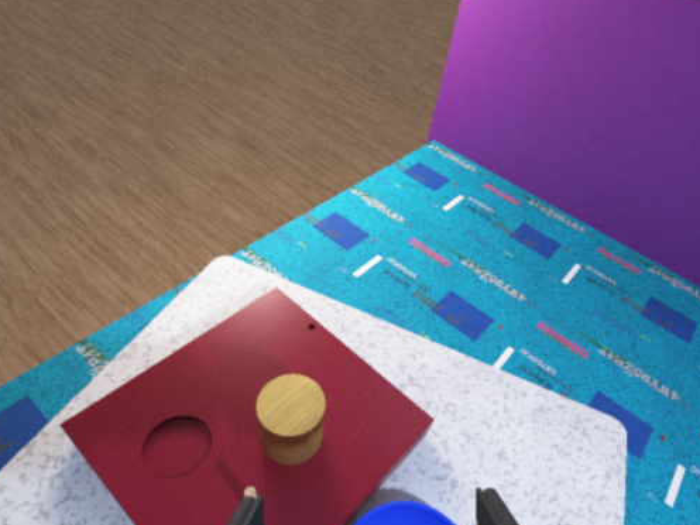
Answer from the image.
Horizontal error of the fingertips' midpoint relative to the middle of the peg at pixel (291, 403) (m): 0.11 m
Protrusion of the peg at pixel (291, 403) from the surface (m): 0.05 m
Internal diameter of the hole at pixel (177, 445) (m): 0.05 m
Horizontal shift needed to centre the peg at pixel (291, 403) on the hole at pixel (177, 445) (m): 0.08 m
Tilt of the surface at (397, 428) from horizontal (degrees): 0°
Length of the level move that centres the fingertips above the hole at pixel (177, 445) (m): 0.15 m
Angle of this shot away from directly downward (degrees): 45°
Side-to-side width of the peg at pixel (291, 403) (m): 0.05 m
